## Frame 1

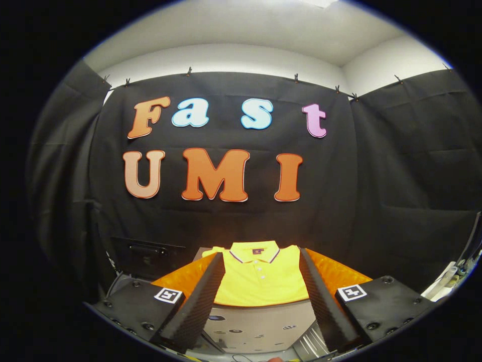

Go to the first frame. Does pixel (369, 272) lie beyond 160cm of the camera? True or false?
false
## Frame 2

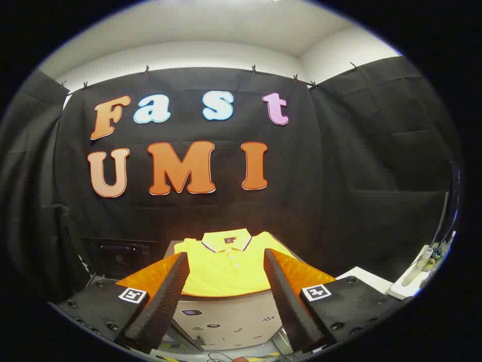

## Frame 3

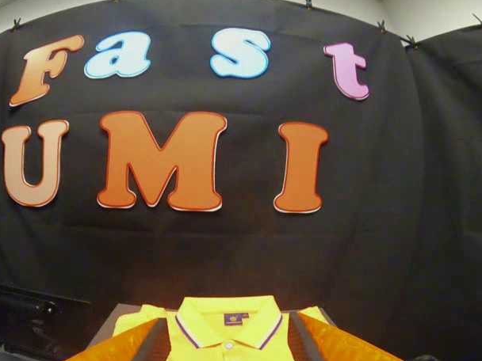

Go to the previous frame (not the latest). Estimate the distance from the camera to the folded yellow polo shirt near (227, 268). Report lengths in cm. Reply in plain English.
The folded yellow polo shirt near (227, 268) has a depth from the camera of 39.0cm.
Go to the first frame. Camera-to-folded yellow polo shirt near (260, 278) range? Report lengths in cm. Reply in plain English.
The camera is separated from the folded yellow polo shirt near (260, 278) by 38.5cm.
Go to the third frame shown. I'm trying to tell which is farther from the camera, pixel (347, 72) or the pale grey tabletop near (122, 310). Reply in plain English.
Of the two, pixel (347, 72) and the pale grey tabletop near (122, 310), the farther is pixel (347, 72).
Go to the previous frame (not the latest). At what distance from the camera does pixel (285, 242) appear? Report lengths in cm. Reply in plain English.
As far as I can tell, pixel (285, 242) is 105.0cm from the camera.
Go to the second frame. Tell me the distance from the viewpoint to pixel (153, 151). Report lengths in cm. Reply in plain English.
Pixel (153, 151) has a depth from the camera of 80.7cm.
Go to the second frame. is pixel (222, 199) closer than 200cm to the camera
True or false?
true
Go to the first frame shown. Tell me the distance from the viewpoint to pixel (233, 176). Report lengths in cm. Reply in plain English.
Looking through the camera, pixel (233, 176) is about 91.7cm away.
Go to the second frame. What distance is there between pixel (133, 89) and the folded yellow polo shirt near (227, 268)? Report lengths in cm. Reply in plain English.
From pixel (133, 89) to the folded yellow polo shirt near (227, 268) it is 127.7cm.
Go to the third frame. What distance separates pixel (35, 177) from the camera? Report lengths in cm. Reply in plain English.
The distance from the camera to pixel (35, 177) is 65.7cm.
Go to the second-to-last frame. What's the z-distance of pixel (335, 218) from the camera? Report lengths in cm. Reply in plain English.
Pixel (335, 218) has a depth from the camera of 104.3cm.
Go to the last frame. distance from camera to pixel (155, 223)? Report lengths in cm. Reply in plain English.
The camera's distance to pixel (155, 223) comes out to 72.0cm.
